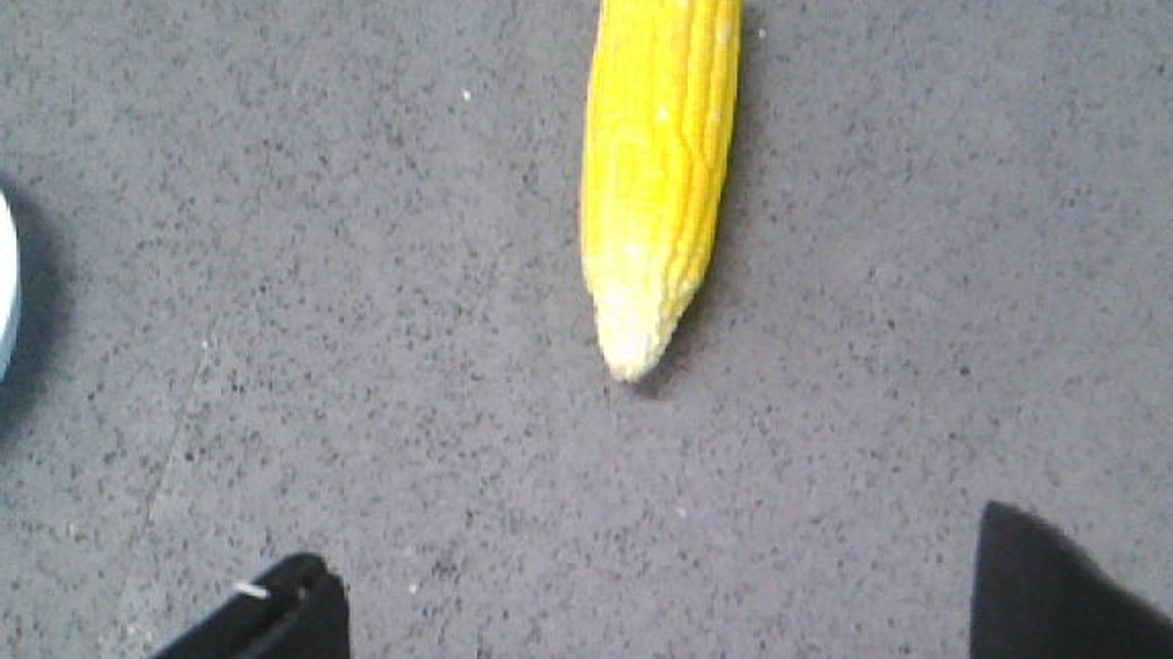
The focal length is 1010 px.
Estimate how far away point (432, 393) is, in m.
0.309
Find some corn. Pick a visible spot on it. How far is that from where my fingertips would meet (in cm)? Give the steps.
Where the fingertips would meet: at (674, 619), depth ≈ 11.7 cm
Corn: at (662, 95), depth ≈ 32.3 cm
Ahead = object depth − fingertip depth = 32.3 − 11.7 = 20.6 cm
Right of the fingertips ≈ 0.1 cm
Down from the fingertips ≈ -11.1 cm
Straight-line distance = √(ahead² + right² + down²) = √(20.6² + 0.1² + (-11.1)²) = 23.4 cm
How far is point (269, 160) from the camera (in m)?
0.359
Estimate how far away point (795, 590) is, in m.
0.278
